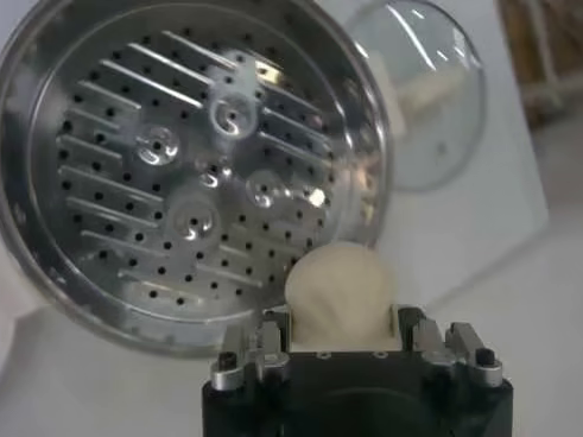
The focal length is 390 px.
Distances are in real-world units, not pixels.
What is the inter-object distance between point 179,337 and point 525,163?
0.660 m

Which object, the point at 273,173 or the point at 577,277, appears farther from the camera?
the point at 577,277

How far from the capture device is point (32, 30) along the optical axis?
260mm

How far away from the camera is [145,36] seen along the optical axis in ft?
1.131

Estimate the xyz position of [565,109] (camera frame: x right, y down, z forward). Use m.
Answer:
(1.024, -0.407, 1.375)

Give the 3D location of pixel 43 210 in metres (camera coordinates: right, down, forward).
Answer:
(-0.200, -0.006, 0.332)

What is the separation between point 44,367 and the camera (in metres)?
0.468

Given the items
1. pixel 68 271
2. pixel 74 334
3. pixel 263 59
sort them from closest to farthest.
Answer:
pixel 68 271 < pixel 263 59 < pixel 74 334

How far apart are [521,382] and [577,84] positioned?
4.197ft

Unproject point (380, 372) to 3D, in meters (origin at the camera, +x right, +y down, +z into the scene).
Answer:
(0.034, 0.059, 0.147)

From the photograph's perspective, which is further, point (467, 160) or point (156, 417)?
point (467, 160)

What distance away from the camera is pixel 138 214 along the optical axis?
357 mm

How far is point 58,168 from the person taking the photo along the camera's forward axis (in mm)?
335

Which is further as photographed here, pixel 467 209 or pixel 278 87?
pixel 467 209

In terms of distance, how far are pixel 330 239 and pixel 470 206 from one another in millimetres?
359

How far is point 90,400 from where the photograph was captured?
48.4 cm

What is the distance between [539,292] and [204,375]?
19.70 inches

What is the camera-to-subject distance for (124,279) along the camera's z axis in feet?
1.179

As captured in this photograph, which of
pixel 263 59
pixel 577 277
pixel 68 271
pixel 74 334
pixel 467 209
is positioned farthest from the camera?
pixel 467 209

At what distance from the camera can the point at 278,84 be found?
1.264ft

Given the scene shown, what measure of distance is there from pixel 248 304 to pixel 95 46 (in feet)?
0.856

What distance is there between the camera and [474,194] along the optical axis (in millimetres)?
647

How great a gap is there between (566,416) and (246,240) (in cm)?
37.3
